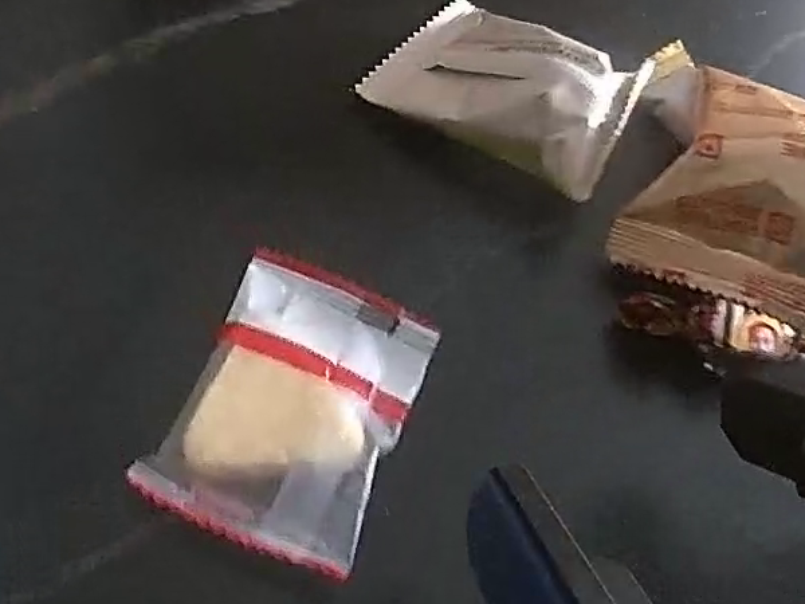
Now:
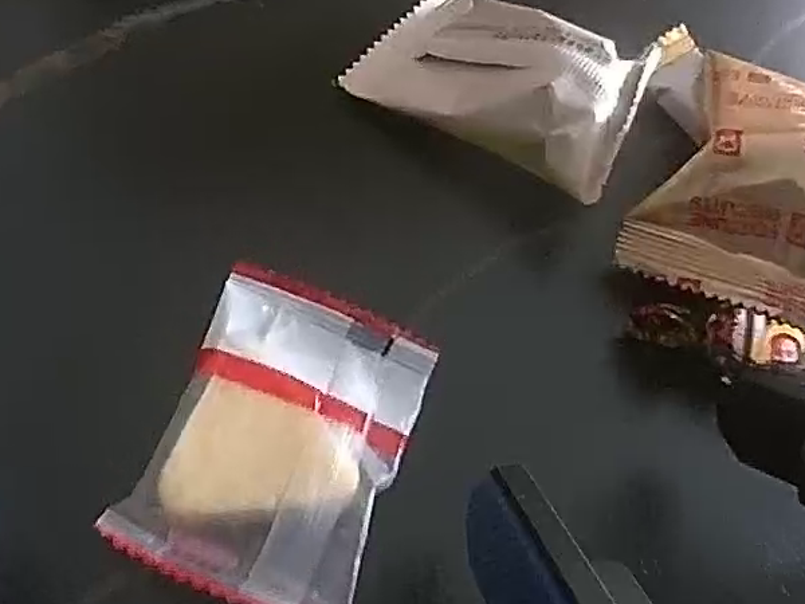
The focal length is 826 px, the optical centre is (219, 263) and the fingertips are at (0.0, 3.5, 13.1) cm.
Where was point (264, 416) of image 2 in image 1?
[279, 381]
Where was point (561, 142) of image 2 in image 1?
[557, 146]
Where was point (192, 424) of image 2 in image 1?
[215, 388]
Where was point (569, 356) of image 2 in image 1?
[566, 346]
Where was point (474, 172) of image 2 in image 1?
[477, 174]
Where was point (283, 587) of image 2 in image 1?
[292, 534]
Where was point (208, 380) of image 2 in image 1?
[230, 349]
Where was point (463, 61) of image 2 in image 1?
[469, 71]
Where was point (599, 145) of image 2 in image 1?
[591, 148]
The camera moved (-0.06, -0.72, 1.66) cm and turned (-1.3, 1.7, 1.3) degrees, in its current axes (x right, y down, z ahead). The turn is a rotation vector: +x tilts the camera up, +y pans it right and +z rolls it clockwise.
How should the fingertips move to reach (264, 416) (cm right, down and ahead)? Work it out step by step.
In image 1: (279, 381)
Lens distortion: small
Corrected for the turn = (279, 381) rotated by (1.3, -1.7, -1.3) degrees = (257, 361)
Parallax in y = 361 - 416 = -55 px
Pixels from centre = 361 - 263 = 98 px
Depth = (focal length * move down - pixels from centre * move ahead) / parallax = (826 * (-0.72) - 98 * 1.66) / (-55) = (-594.72 - 162.68) / (-55) = -757.4 / (-55) = 13.8 cm
Right of the camera = (x - centre x) * depth / focal length = (264 - 219) * 13.8 / 826 = 0.8 cm
Down from the camera = (y - centre y) * depth / focal length = (416 - 263) * 13.8 / 826 = 2.6 cm
Offset = (right, down, depth) - fingertips = (0.8, 2.6, 13.8) - (0.0, 3.5, 13.1) = (0.8, -0.9, 0.7) cm
Is that point where the fingertips would close? maybe
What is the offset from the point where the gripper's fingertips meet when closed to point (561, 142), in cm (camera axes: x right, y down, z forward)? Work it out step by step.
In image 1: (557, 146)
Lens distortion: noticeable, but triangulation still works here
Corrected for the turn = (557, 146) rotated by (1.3, -1.7, -1.3) degrees = (527, 121)
Parallax in x = 527 - 561 = -34 px
Pixels from centre = 527 - 219 = 308 px
Depth = (focal length * move right - pixels from centre * move ahead) / parallax = (826 * (-0.06) - 308 * 1.66) / (-34) = (-49.56 - 511.28) / (-34) = -560.84 / (-34) = 16.5 cm
Right of the camera ~ 7.3 cm
Down from the camera ~ -2.6 cm
Offset = (right, down, depth) - fingertips = (7.3, -2.6, 16.5) - (0.0, 3.5, 13.1) = (7.3, -6.1, 3.4) cm
Is that point where the fingertips would close? no
